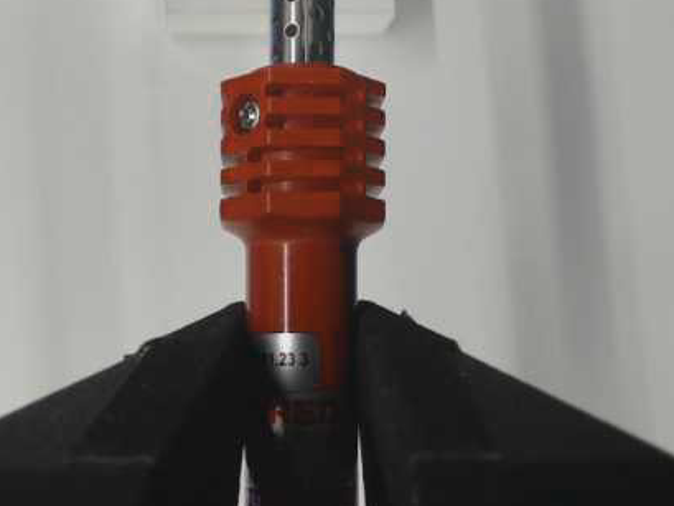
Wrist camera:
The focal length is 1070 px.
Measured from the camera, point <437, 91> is 27.5 centimetres away.
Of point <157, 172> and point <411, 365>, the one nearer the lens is point <411, 365>.
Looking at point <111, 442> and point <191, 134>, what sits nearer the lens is point <111, 442>.
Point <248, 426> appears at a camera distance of 15.1 centimetres.
